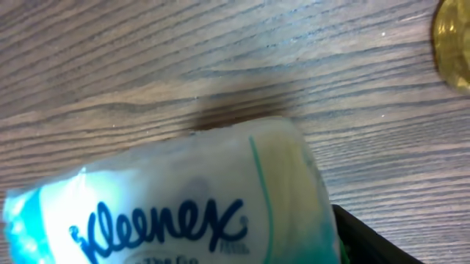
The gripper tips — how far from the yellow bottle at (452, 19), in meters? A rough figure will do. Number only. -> 0.14
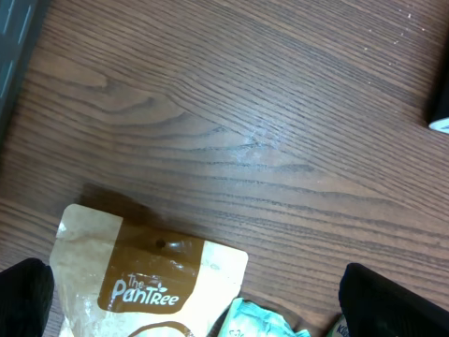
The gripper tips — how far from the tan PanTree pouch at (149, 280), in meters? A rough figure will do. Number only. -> 0.14
